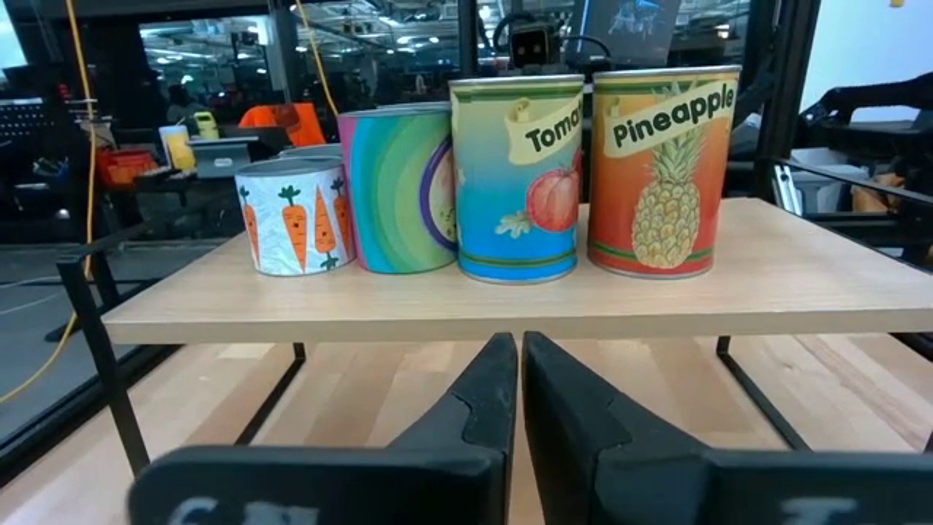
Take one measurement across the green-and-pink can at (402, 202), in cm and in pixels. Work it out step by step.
True size ≈ 8.8 cm
Edge pixels: (393, 107), (410, 272)
Size in the image = √((410 - 393)² + (272 - 107)²) = 166 px
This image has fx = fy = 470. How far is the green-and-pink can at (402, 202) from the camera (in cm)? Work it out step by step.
Depth = focal length × true size / size in the image = 470 × 8.8 / 166 = 24.9 cm
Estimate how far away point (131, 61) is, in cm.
349.0
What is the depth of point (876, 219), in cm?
71.3
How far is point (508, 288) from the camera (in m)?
0.244
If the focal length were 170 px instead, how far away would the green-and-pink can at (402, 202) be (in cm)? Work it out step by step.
Depth = focal length × true size / size in the image = 170 × 8.8 / 166 = 9.0 cm
